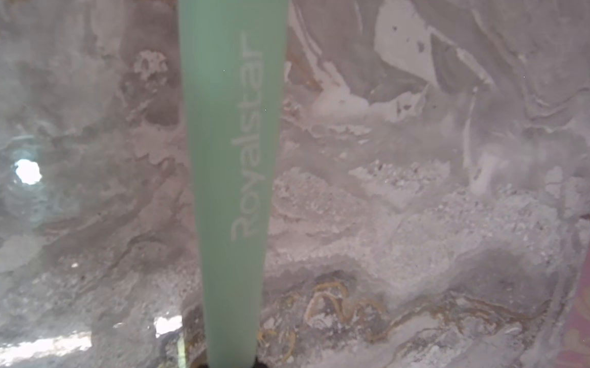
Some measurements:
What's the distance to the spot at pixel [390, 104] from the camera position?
The depth is 138mm.

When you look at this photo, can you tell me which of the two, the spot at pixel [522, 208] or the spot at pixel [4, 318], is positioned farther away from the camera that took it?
It would be the spot at pixel [522, 208].

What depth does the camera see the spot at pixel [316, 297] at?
The spot at pixel [316, 297] sits about 144mm away.

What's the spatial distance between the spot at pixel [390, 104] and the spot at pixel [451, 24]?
About 35mm.

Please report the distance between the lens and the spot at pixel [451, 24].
Maybe 142mm.

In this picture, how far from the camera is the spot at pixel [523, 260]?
Roughly 200mm from the viewpoint.

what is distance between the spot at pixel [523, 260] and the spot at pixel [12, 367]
The distance is about 228mm.

